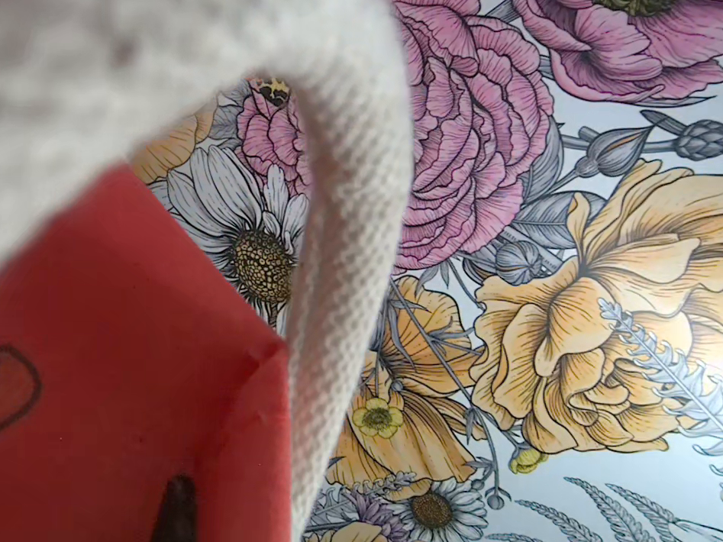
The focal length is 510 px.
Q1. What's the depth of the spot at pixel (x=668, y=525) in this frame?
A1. I'd estimate 82.6 cm.

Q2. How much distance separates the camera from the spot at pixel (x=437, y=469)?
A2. It's roughly 81.3 cm from the lens.

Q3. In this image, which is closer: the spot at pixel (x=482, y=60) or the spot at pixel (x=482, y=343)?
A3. The spot at pixel (x=482, y=60) is closer.

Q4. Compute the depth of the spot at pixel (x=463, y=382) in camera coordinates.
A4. 77.2 cm or so.

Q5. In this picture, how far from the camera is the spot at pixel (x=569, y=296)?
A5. Looks like 73.5 cm.

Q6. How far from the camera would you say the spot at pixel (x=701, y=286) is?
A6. Around 73.1 cm.

